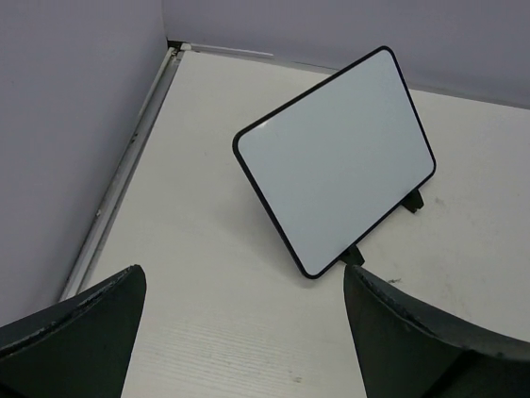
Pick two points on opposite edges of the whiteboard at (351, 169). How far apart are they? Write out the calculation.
Real size ≈ 20.7 cm
Endpoints: (305, 92), (381, 220)
Size in pixels = √((381 − 305)² + (220 − 92)²) = 149 px
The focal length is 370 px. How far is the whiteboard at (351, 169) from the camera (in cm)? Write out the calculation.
Distance = focal length × real size / size in pixels = 370 × 20.7 / 149 = 51.4 cm
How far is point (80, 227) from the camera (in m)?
0.531
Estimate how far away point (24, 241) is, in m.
0.424
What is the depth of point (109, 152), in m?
0.587
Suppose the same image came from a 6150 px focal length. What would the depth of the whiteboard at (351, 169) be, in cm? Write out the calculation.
Distance = focal length × real size / size in pixels = 6150 × 20.7 / 149 = 854.4 cm
